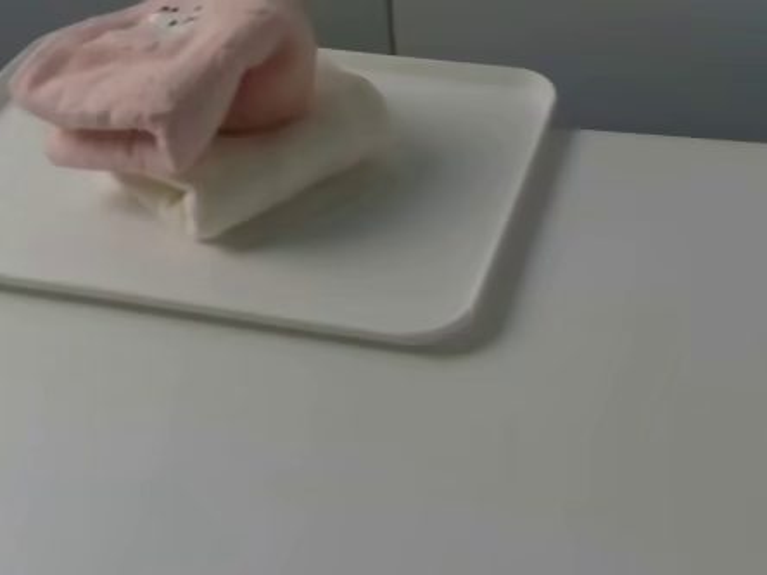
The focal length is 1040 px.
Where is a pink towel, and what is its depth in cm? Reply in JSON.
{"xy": [137, 85], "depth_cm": 54.3}
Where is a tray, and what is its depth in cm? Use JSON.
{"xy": [384, 254], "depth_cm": 57.9}
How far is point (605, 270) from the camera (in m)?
0.56
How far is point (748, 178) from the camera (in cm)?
60.6
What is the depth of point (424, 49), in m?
0.76
